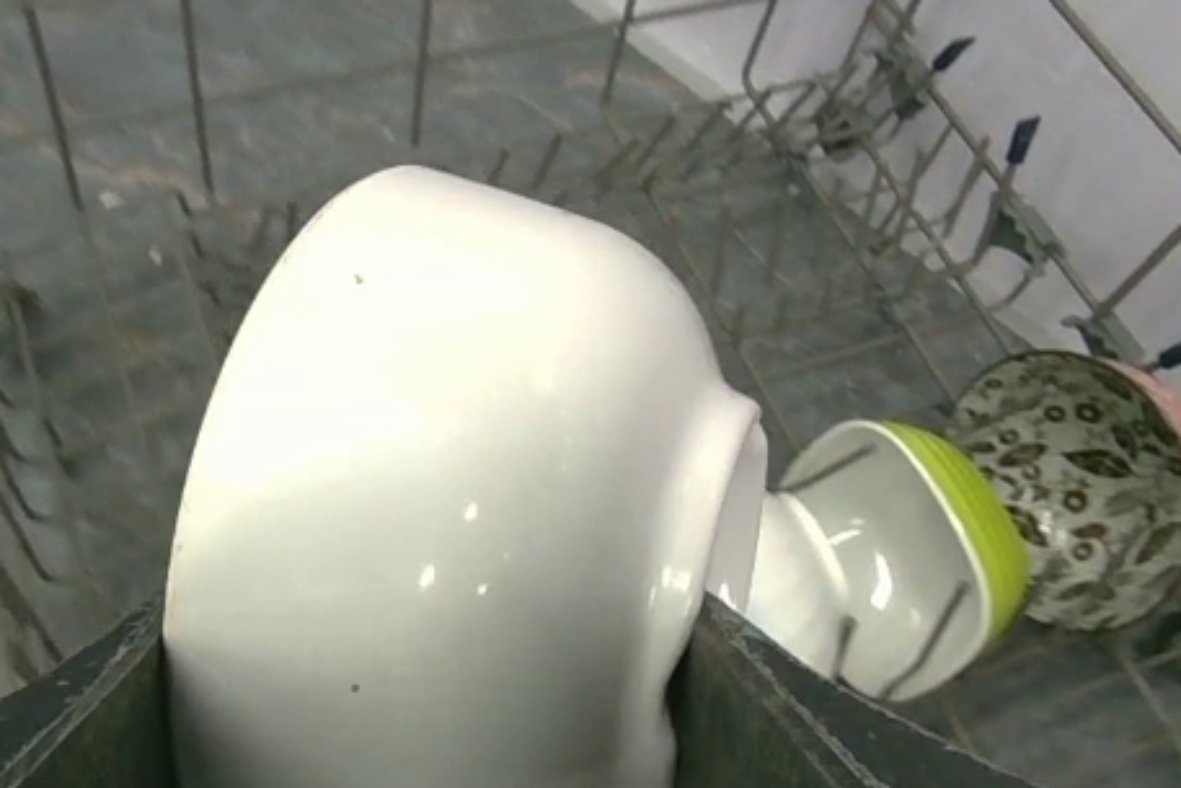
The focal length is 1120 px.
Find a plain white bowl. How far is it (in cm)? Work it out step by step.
Location: (471, 499)
Edge pixels: (187, 479), (682, 644)
Size in pixels = sqrt((682 - 187)^2 + (644 - 479)^2) = 522 px
True size ≈ 5.9 cm
Depth = focal length * true size / size in pixels = 1120 * 5.9 / 522 = 12.7 cm
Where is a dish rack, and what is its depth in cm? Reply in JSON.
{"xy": [120, 125], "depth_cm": 62.6}
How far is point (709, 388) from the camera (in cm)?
14.0
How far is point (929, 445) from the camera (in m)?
0.410
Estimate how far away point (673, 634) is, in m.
0.129
